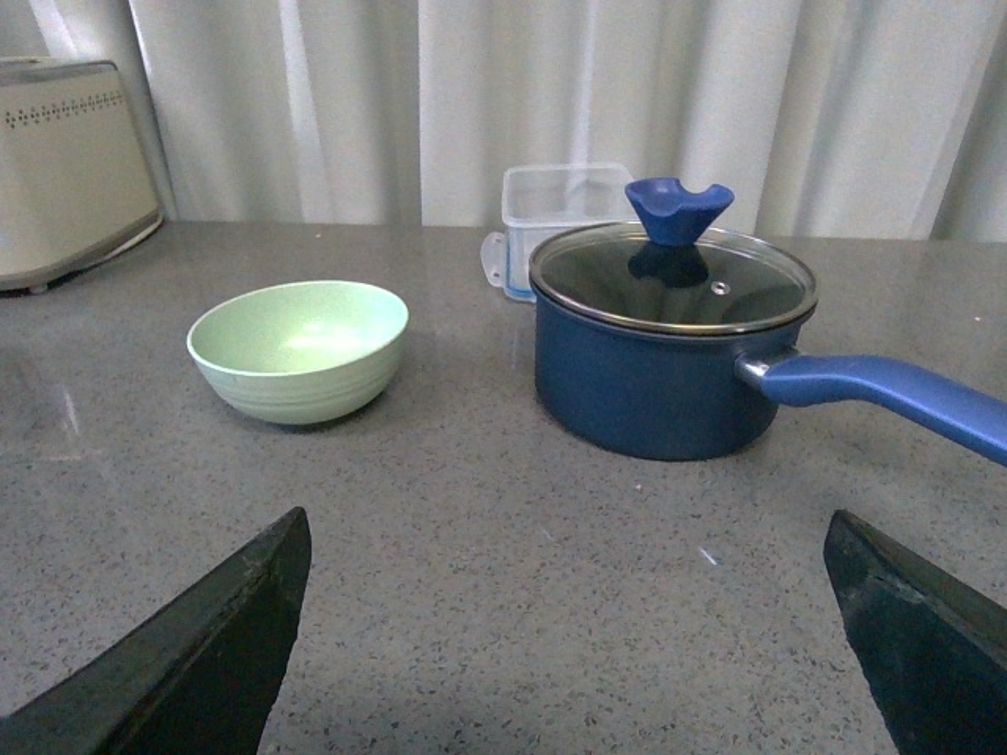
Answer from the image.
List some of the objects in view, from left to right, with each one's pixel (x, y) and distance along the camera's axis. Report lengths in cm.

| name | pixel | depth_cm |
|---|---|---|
| beige toaster | [77, 192] | 58.7 |
| light green bowl | [302, 353] | 44.0 |
| clear plastic container | [538, 202] | 71.1 |
| blue pot with lid | [671, 335] | 30.4 |
| white curtain | [874, 118] | 64.6 |

